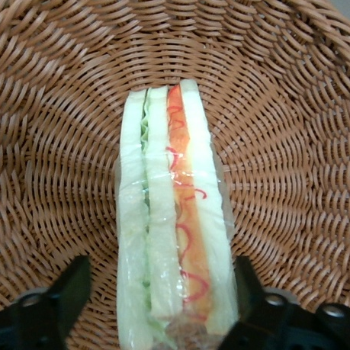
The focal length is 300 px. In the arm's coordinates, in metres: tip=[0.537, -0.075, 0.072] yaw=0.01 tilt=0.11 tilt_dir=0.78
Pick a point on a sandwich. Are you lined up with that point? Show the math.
Sandwich: at (174, 228)
Going straight down, the gripper lands at: (164, 265)
Error right in the picture ~ 0.004 m
Error up in the picture ~ 0.029 m
Picture right, in the arm's axes = (cos(yaw), sin(yaw)) = (cos(0.01), sin(0.01)) = (1.000, 0.010)
Picture up, in the arm's axes = (-sin(yaw), cos(yaw)) = (-0.010, 1.000)
Move = error right * picture right + error up * picture up = 0.004 * (1.000, 0.010) + 0.029 * (-0.010, 1.000) = (0.004, 0.029) m
Goal = tip + move = (0.537, -0.075) + (0.004, 0.029) = (0.541, -0.046) m
Length of the move = sqrt(0.004**2 + 0.029**2) = 0.029 m
Lined up (within 0.02 m)? 0.029 >= 0.02, so no
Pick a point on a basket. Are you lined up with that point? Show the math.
Basket: at (307, 137)
Going straight down, the gripper lands at: (164, 265)
Error right in the picture ~ 0.110 m
Error up in the picture ~ 0.071 m
Picture right, in the arm's axes = (cos(yaw), sin(yaw)) = (cos(0.01), sin(0.01)) = (1.000, 0.010)
Picture up, in the arm's axes = (-sin(yaw), cos(yaw)) = (-0.010, 1.000)
Move = error right * picture right + error up * picture up = 0.110 * (1.000, 0.010) + 0.071 * (-0.010, 1.000) = (0.109, 0.072) m
Goal = tip + move = (0.537, -0.075) + (0.109, 0.072) = (0.646, -0.003) m
Length of the move = sqrt(0.109**2 + 0.072**2) = 0.131 m
Lined up (within 0.02 m)? 0.131 >= 0.02, so no
